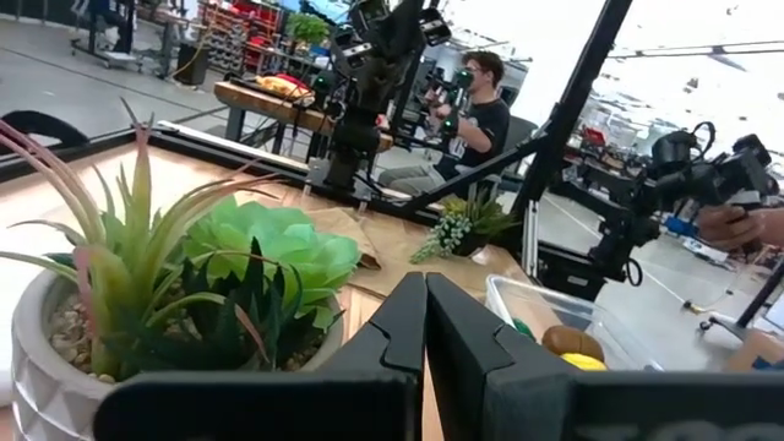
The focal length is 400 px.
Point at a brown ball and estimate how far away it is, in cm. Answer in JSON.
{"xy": [565, 341], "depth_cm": 44.0}
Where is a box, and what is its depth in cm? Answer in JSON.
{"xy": [761, 353], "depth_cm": 258.1}
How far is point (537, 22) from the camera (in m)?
3.977
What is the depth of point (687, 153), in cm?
72.7
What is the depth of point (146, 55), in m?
4.945
